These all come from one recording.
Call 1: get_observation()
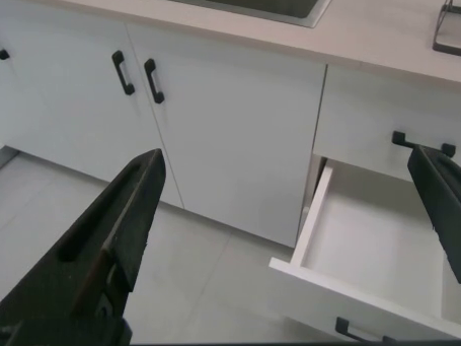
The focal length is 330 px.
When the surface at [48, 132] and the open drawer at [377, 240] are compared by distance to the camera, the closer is the open drawer at [377, 240].
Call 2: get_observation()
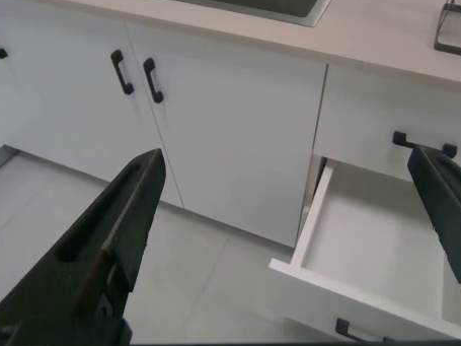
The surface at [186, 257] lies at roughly 1.061 m from the camera.
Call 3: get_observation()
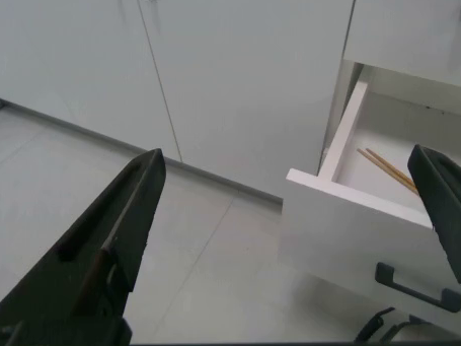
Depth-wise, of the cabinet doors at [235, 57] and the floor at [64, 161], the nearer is the cabinet doors.
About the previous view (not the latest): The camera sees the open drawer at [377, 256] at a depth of 0.679 m.
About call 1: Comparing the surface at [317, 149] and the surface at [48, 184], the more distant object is the surface at [48, 184].
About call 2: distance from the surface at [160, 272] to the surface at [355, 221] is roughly 0.609 m
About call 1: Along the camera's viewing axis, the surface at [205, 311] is 0.964 m out.
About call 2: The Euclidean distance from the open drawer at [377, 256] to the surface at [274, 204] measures 0.270 m.
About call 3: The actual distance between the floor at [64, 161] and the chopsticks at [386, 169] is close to 0.913 m.
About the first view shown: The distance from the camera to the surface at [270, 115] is 0.619 m.
